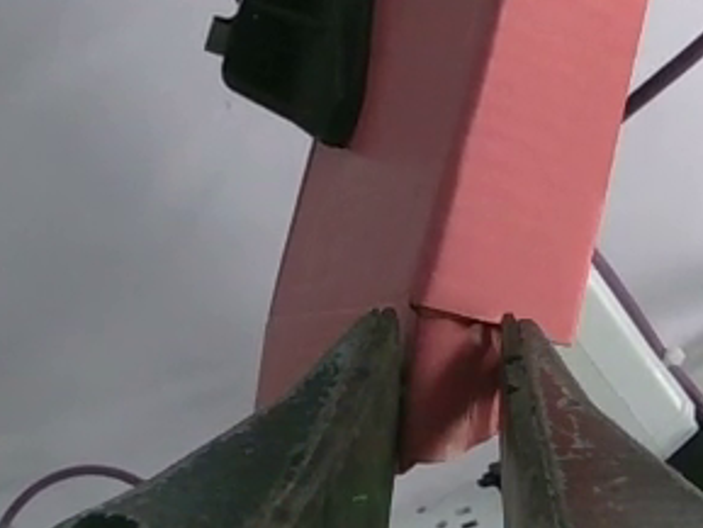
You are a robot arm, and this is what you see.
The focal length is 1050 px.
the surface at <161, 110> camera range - 72 centimeters.
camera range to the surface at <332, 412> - 11 centimeters.
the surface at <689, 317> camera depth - 94 centimeters.
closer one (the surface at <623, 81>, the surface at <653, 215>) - The surface at <623, 81>.
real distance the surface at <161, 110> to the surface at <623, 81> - 58 centimeters.
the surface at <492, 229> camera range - 16 centimeters.
